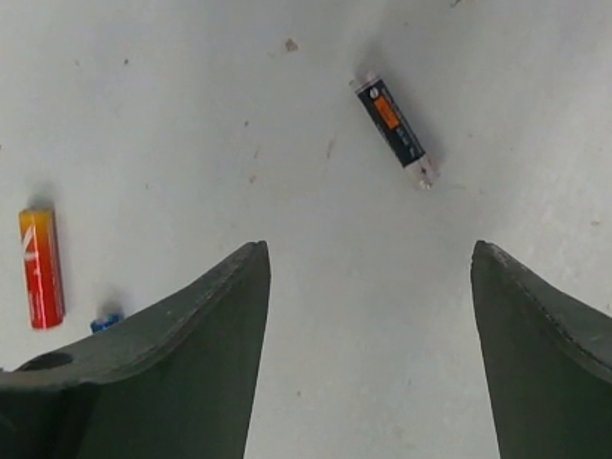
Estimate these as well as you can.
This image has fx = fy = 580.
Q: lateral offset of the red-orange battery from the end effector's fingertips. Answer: Left 117 mm.
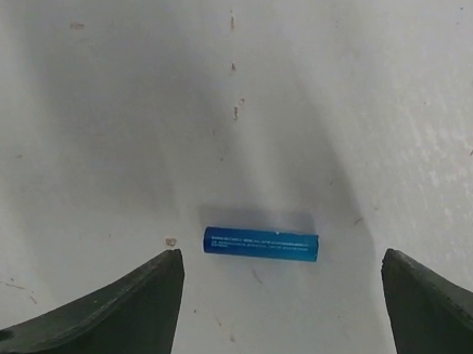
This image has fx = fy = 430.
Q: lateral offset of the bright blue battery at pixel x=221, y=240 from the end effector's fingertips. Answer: Left 23 mm.
